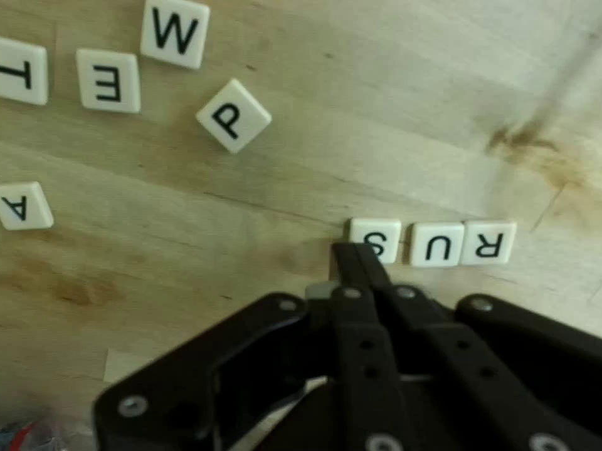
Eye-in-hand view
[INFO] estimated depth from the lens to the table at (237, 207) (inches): 6.9
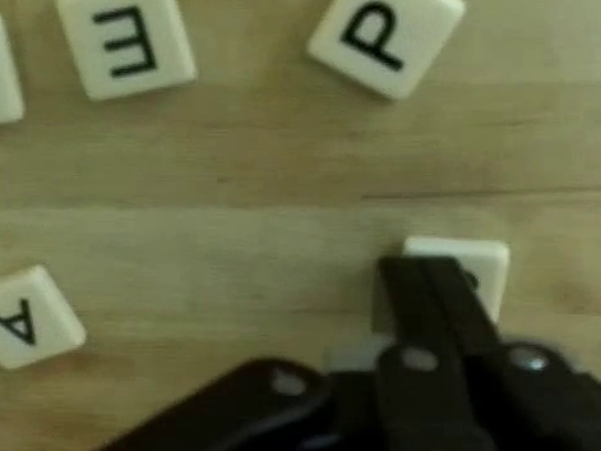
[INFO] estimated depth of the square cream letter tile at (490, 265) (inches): 6.9
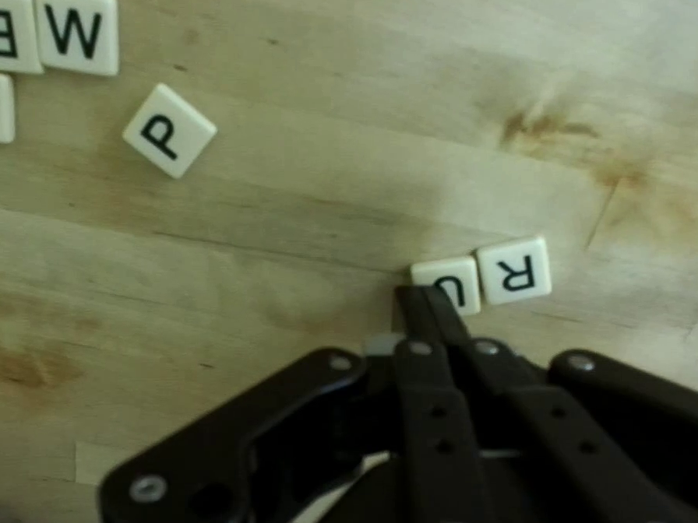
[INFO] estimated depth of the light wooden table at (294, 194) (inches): 6.4
